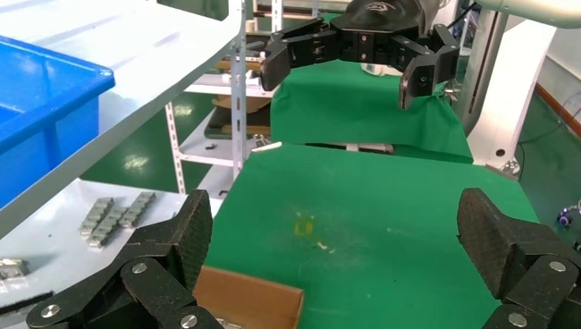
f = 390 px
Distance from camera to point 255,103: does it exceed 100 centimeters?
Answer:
yes
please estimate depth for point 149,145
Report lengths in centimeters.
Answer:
249.1 centimeters
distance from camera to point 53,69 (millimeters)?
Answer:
375 millimeters
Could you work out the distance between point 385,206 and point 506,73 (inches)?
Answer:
51.9 inches
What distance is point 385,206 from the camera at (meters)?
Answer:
0.739 meters
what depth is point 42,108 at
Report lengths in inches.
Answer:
11.7 inches
